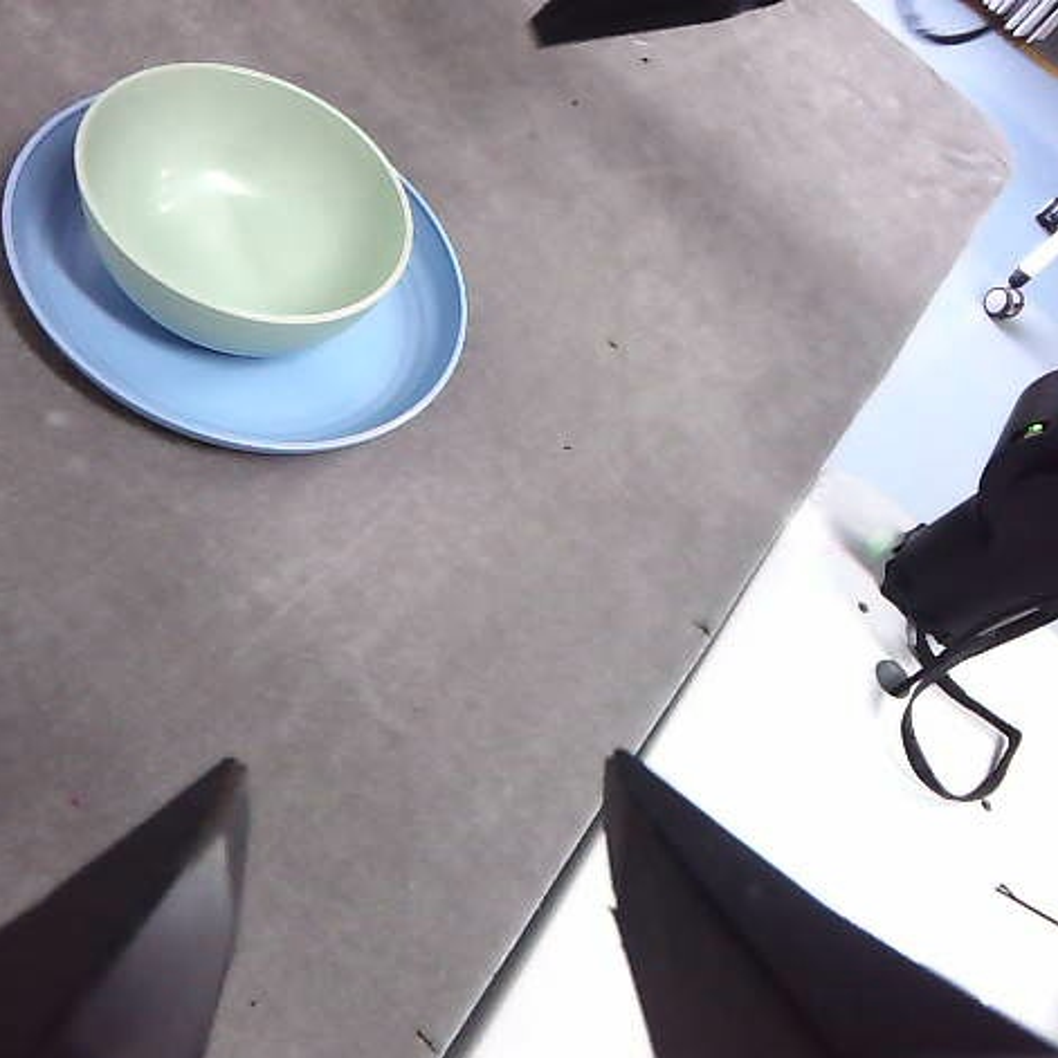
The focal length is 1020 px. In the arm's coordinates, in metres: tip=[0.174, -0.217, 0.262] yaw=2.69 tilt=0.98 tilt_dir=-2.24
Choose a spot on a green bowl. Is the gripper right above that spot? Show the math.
Green bowl: at (239, 203)
Where the gripper would land: (190, 1054)
Gap right in the picture ≈ -0.027 m (measured in the arm's xy plane; from this camera angle, the point appears right of the landing spot)
Gap up in the picture ≈ 0.351 m
Picture right, in the arm's axes = (cos(yaw), sin(yaw)) = (cos(2.69), sin(2.69)) = (-0.900, 0.436)
Picture up, in the arm's axes = (-sin(yaw), cos(yaw)) = (-0.436, -0.900)
Move = gap right × picture right + gap up × picture up = -0.027 × (-0.900, 0.436) + 0.351 × (-0.436, -0.900) = (-0.129, -0.328) m
Target = tip + move = (0.174, -0.217) + (-0.129, -0.328) = (0.045, -0.545) m
Length of the move = √((-0.129)² + (-0.328)²) = 0.352 m
Lined up (within 0.02 m)? 0.352 ≥ 0.02, so no
